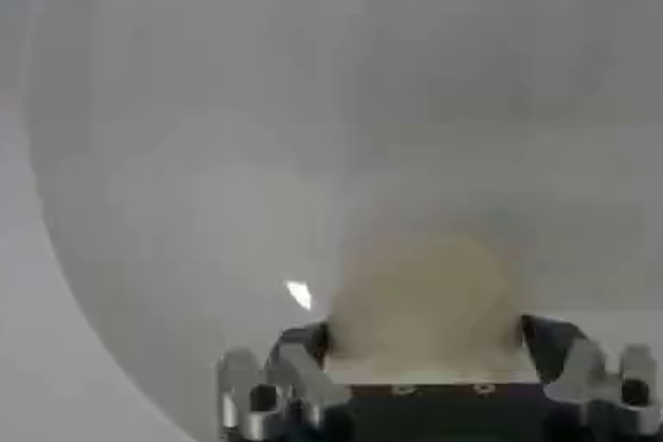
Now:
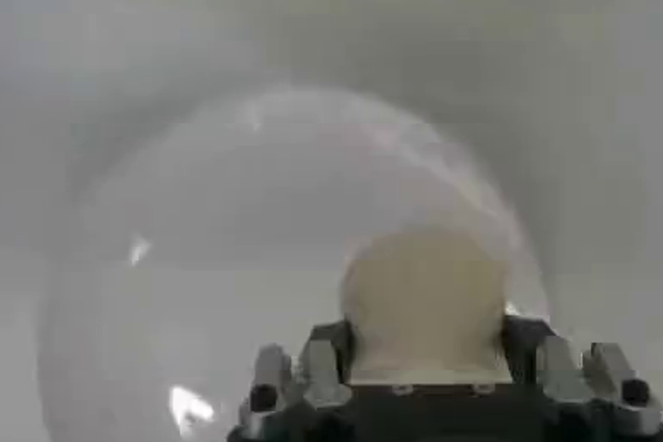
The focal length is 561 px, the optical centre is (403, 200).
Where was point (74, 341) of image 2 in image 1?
[92, 164]
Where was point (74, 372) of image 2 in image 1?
[97, 209]
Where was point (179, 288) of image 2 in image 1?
[235, 83]
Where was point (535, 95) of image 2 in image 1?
out of view
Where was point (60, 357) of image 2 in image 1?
[75, 187]
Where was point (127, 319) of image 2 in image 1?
[165, 131]
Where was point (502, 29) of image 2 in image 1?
out of view
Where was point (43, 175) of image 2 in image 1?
out of view
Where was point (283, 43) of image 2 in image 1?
out of view
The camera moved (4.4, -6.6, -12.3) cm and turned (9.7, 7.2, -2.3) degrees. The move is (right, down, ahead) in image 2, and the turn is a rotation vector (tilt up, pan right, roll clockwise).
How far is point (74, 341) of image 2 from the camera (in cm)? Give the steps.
In image 1: (92, 164)
Lens distortion: small
Corrected for the turn = (92, 164) rotated by (-9.7, -7.2, 2.3) degrees = (-8, 245)
Shift in y = 245 - 341 = -96 px
Pixels from centre = 245 - 200 = 45 px
Depth = (focal length · move down - pixels from centre · move ahead) / shift = (561 · (-6.6) - 45 · (-12.3)) / (-96) = (-3702.6 - (-553.5)) / (-96) = -3149.1 / (-96) = 32.8 cm
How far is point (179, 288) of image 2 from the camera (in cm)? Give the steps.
In image 1: (235, 83)
Lens distortion: small
Corrected for the turn = (235, 83) rotated by (-9.7, -7.2, 2.3) degrees = (163, 168)
Shift in y = 168 - 288 = -120 px
Pixels from centre = 168 - 200 = -32 px
Depth = (focal length · move down - pixels from centre · move ahead) / shift = (561 · (-6.6) - (-32) · (-12.3)) / (-120) = (-3702.6 - 393.6) / (-120) = -4096.2 / (-120) = 34.1 cm
